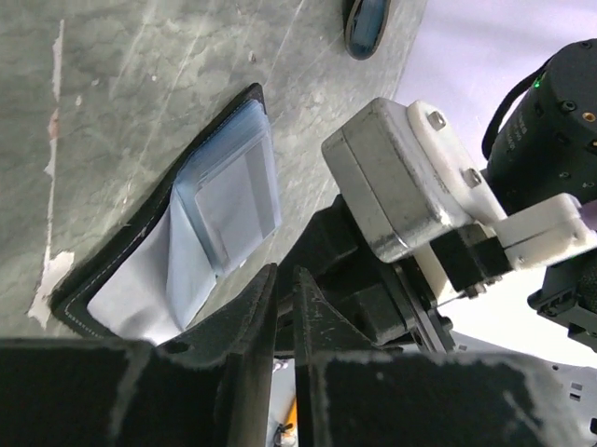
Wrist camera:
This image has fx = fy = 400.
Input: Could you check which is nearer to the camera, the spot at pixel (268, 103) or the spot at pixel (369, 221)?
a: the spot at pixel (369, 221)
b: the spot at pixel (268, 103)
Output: a
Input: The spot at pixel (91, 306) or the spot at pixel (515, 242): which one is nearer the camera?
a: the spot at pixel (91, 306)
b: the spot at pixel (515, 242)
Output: b
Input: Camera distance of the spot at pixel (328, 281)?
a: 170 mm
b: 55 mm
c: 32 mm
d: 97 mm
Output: a
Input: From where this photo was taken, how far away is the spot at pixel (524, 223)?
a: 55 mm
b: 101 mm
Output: b
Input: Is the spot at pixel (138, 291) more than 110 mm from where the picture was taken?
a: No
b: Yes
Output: b
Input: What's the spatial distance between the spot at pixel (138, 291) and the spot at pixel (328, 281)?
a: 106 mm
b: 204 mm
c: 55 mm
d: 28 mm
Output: a
